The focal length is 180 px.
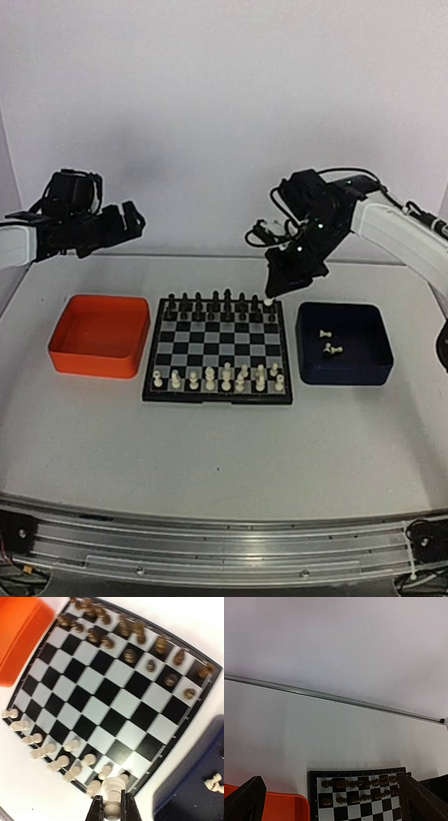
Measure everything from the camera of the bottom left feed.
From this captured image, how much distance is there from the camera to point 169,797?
192 mm

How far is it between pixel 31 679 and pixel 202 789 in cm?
34.0

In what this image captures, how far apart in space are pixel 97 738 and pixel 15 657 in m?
0.203

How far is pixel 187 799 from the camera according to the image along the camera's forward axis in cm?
24.0

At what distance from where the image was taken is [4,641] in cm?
31.9

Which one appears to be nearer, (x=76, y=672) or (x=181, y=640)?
(x=181, y=640)

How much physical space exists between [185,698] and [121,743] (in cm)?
11.0

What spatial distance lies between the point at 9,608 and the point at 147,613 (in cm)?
31.5

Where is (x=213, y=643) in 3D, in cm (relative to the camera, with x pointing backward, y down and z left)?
(-23.1, -10.3, -15.8)

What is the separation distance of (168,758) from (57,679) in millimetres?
213

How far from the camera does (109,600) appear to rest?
26.7 centimetres

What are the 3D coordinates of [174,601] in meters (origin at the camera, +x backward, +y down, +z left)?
(-0.243, -0.179, -0.104)

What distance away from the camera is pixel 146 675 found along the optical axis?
0.788 feet

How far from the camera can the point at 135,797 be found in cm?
26.0

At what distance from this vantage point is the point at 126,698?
24.7cm

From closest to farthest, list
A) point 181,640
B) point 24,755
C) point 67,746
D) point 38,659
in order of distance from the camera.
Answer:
point 181,640 → point 67,746 → point 38,659 → point 24,755

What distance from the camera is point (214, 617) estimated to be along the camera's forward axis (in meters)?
0.228

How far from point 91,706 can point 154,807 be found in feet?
0.558

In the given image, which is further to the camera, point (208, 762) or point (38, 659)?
point (38, 659)

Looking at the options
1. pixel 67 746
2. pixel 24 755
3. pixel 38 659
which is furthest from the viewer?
pixel 24 755

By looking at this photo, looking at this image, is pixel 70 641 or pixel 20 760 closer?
pixel 70 641

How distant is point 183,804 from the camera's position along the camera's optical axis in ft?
0.791

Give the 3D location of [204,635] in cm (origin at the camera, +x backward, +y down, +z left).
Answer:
(-23.4, -11.6, -14.5)
